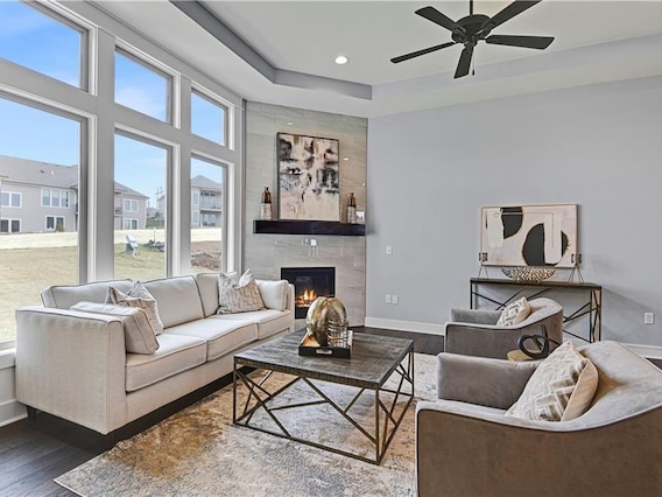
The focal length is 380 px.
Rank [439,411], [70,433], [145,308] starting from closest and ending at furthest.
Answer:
[439,411] < [70,433] < [145,308]

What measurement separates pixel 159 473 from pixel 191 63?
3.83 m

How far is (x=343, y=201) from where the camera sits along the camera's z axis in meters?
5.53

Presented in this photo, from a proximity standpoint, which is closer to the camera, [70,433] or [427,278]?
[70,433]

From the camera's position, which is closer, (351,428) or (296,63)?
(351,428)

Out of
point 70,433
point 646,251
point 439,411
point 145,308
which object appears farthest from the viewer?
point 646,251

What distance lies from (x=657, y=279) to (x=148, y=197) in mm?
5496

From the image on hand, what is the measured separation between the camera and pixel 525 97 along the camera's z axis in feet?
15.5

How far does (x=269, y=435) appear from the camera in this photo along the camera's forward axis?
7.76ft

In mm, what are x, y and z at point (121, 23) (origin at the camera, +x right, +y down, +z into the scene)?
(-1840, -1972, 3290)

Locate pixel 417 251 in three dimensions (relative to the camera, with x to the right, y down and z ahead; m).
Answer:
(1.19, 0.04, 5.27)

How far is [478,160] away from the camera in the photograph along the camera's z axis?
497 centimetres

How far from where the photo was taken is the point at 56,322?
231 centimetres

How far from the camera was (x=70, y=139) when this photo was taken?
3.06 m

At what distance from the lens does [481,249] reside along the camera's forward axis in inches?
194

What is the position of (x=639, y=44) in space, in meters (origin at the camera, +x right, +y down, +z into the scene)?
(3.00, -1.98, 3.81)

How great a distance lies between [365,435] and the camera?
91.0 inches

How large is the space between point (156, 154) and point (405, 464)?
11.9 feet

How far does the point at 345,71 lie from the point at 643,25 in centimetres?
289

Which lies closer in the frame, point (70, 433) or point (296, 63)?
point (70, 433)

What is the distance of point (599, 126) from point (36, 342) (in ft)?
18.7

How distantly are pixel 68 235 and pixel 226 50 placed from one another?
2251mm

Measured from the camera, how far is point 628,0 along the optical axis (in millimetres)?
3235
